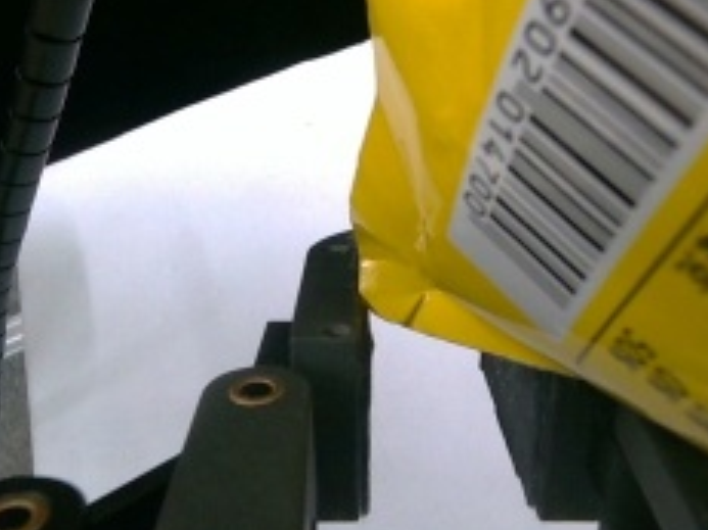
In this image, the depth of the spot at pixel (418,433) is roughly 228 mm.
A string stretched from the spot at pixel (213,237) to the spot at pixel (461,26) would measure 263 mm.
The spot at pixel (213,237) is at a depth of 311 mm.
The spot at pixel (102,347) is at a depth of 282 mm.
